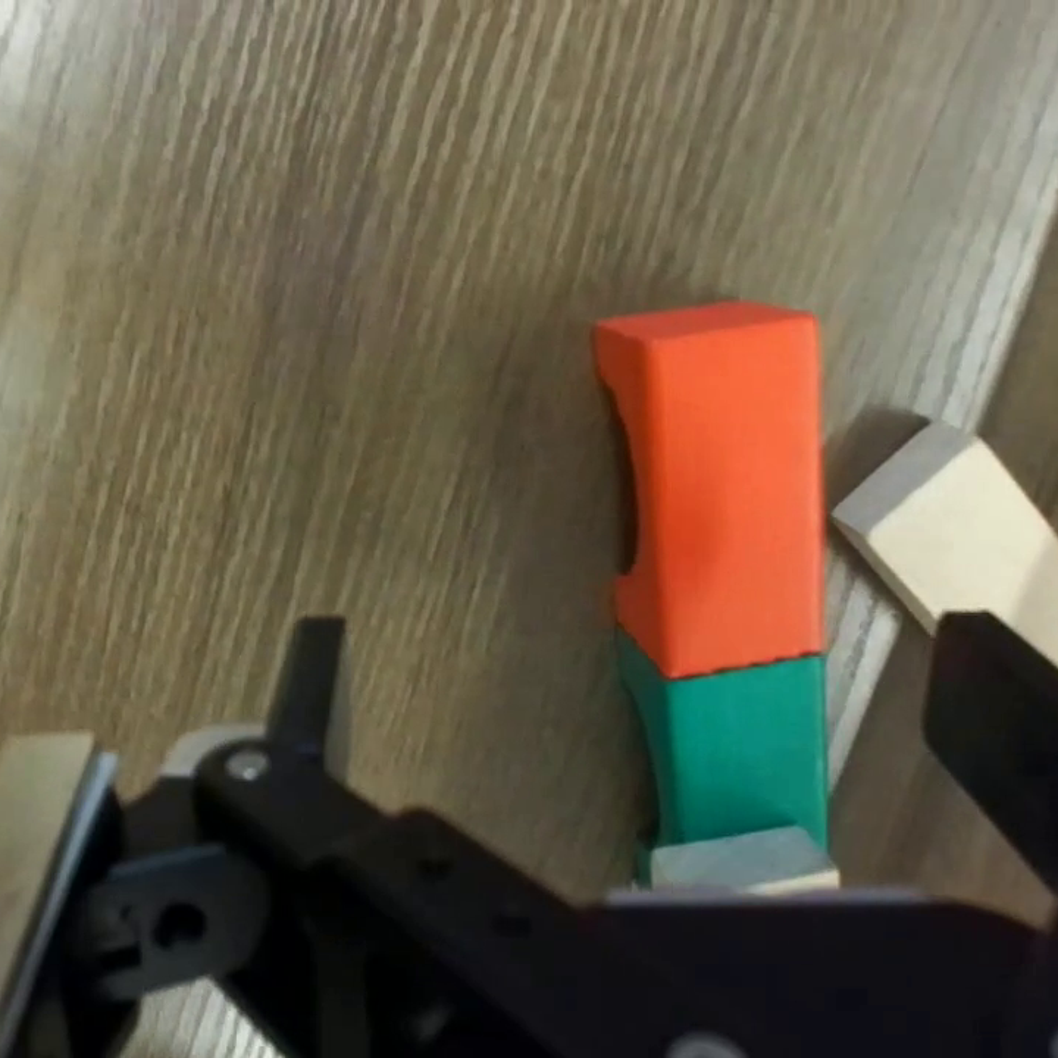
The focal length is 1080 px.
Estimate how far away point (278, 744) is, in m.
0.12
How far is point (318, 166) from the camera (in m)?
0.18
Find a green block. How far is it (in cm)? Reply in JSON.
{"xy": [748, 733], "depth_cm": 19.5}
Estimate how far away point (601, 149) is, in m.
0.19
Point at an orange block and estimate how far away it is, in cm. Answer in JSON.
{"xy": [732, 484], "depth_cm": 18.1}
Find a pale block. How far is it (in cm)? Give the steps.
Pixel: (982, 551)
Opposite edges: (920, 626), (1042, 516)
Apparent size = √((1042 - 920)² + (626 - 516)²) = 164 px
Actual size ≈ 3.1 cm
Distance from the camera = focal length × actual size / apparent size = 1080 × 3.1 / 164 = 20.4 cm
